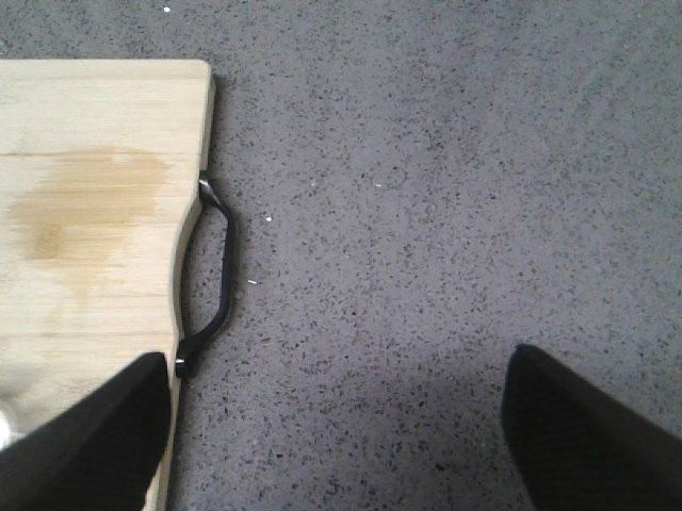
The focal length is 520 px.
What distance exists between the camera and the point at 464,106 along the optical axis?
0.337 meters

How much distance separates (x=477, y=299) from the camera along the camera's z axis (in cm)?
27.6

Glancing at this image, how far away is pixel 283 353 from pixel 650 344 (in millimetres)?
186

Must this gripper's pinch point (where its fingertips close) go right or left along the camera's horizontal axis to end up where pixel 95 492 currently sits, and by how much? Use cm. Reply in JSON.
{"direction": "left", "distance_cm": 4.0}

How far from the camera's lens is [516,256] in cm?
28.8

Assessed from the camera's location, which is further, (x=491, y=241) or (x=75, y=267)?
(x=491, y=241)

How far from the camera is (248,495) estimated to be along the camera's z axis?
23.1cm

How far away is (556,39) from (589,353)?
22.4cm

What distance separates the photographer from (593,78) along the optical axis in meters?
0.351

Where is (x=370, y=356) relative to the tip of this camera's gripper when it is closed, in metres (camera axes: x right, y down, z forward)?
(0.012, 0.024, 0.143)

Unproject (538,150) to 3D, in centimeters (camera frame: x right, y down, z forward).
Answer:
(11.9, -5.7, 32.2)

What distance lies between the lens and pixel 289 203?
30.0cm

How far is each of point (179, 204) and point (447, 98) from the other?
182 millimetres

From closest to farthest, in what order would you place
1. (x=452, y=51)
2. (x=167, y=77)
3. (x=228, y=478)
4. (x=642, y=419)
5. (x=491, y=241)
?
1. (x=642, y=419)
2. (x=228, y=478)
3. (x=491, y=241)
4. (x=167, y=77)
5. (x=452, y=51)

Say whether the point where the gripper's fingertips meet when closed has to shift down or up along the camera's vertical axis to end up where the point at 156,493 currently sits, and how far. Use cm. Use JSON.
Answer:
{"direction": "down", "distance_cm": 7.0}

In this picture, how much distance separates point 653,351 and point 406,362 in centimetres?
12.5

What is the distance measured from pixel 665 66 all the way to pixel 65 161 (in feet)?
1.264

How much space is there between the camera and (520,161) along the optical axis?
0.318m

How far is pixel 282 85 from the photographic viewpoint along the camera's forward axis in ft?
1.122

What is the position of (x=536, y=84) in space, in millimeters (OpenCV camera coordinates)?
(127, -105, 347)

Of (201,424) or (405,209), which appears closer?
(201,424)

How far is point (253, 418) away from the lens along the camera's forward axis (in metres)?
0.246

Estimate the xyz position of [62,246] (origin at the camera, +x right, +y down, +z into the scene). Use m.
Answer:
(-0.142, 0.001, 0.265)

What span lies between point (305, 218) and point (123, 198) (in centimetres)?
9.7

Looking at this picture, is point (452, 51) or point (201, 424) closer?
point (201, 424)

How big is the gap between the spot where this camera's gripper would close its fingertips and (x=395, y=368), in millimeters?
146

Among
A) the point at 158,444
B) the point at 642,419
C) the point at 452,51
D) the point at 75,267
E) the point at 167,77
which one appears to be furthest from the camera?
the point at 452,51
